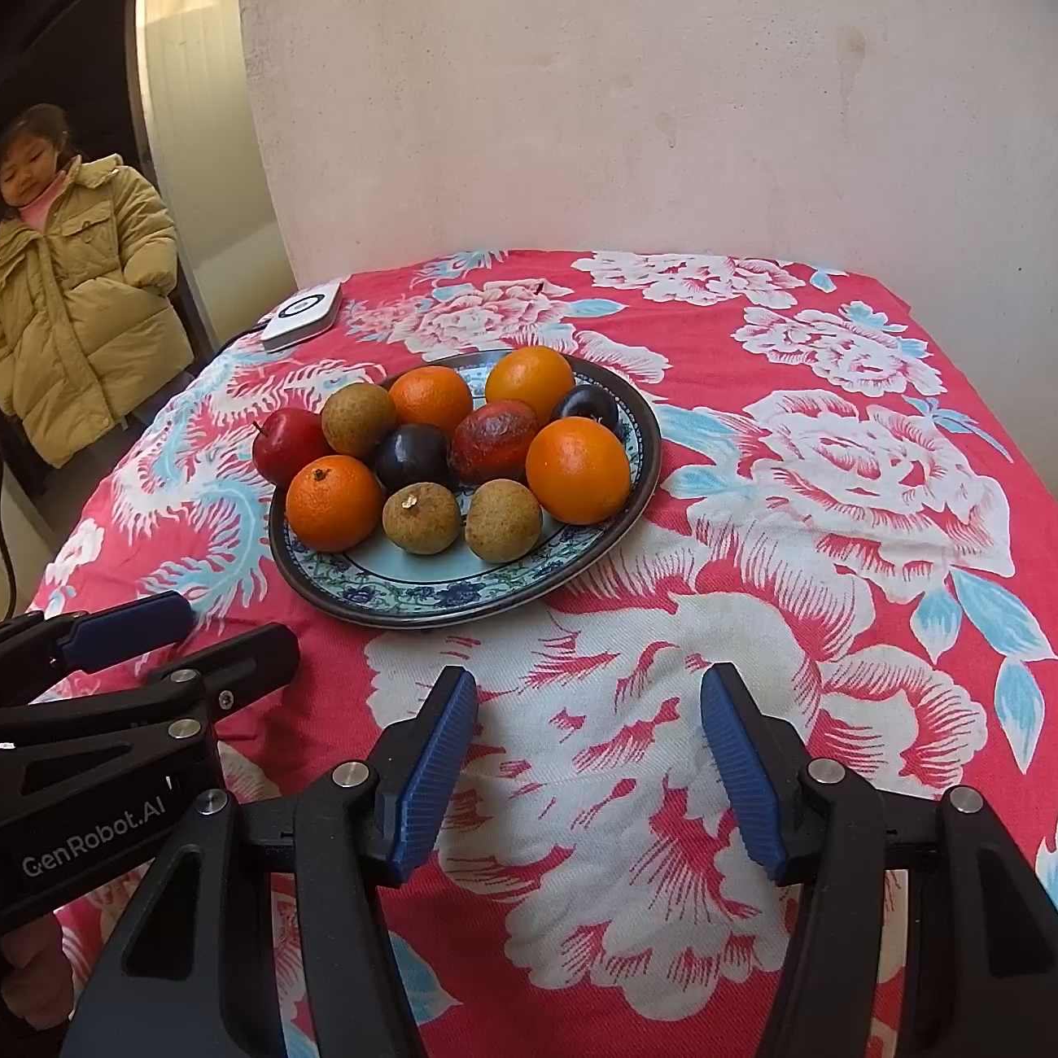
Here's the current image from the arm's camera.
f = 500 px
- Consider two statements: the red apple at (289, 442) is to the right of the brown fruit at (501, 526), and the red apple is to the left of the brown fruit at (501, 526). Which statement fails, the second claim or the first claim?
A. the first claim B. the second claim
- A
- Looking from the camera, where would a wedge on the red apple stop it from drifting sideways into the brown fruit at (501, 526), right or left?
A. left B. right
- B
